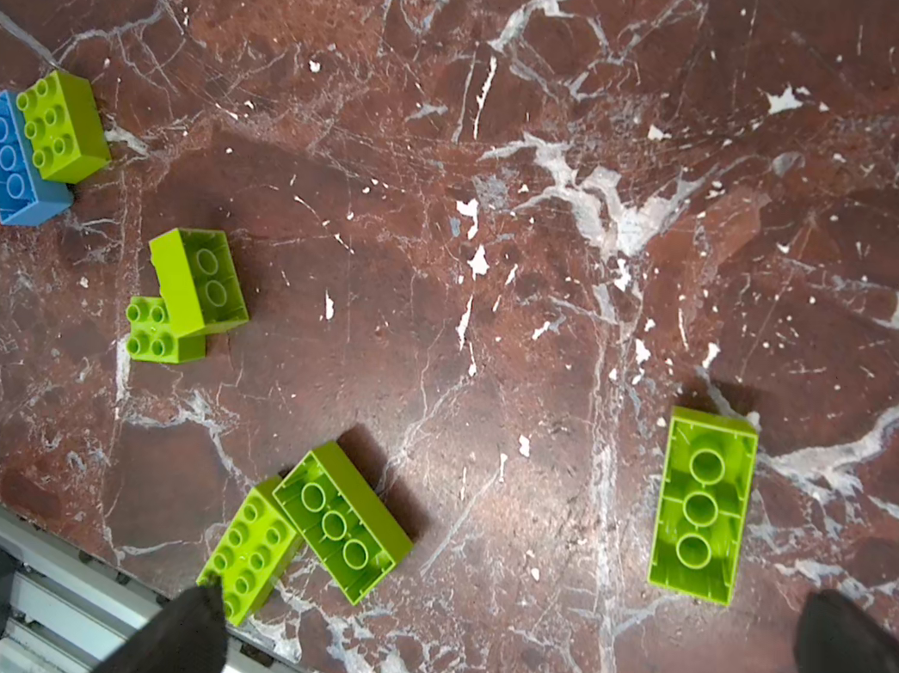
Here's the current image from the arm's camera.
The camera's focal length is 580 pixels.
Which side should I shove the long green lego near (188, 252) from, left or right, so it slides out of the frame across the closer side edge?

Right

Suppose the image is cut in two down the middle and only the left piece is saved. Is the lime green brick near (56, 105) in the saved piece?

Yes

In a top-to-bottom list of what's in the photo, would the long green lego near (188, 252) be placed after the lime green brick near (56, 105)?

Yes

